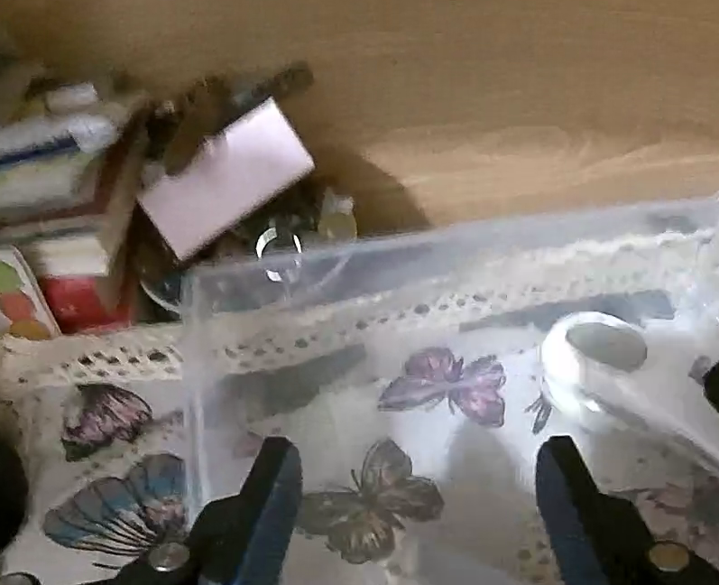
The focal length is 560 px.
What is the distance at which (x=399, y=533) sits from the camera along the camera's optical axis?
0.187 m

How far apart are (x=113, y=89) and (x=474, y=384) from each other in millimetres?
215

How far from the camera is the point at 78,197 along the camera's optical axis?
176mm

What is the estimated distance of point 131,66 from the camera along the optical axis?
251mm

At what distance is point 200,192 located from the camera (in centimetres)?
22.4

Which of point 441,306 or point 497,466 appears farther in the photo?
point 441,306

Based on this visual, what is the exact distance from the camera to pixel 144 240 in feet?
0.770

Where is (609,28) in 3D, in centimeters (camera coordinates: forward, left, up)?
(27.9, -14.5, 16.0)

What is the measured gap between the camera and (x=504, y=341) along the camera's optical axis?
10.20 inches

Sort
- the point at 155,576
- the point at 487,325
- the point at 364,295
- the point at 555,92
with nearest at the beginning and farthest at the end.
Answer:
the point at 155,576, the point at 364,295, the point at 487,325, the point at 555,92

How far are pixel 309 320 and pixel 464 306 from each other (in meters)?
0.083

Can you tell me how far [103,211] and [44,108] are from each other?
0.202 ft

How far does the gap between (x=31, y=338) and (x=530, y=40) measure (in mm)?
293

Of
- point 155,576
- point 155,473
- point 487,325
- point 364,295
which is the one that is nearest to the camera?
point 155,576

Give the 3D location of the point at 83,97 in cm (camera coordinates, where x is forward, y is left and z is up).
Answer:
(20.9, 12.1, 8.4)

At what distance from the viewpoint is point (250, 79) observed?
271 mm

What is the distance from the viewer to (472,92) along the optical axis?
297 mm

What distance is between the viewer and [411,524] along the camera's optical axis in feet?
0.620

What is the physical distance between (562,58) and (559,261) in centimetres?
12.3

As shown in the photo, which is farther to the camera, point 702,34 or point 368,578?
point 702,34

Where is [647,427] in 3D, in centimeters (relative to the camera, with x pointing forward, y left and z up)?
(18.6, -10.9, -5.1)

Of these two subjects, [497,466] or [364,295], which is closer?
[497,466]
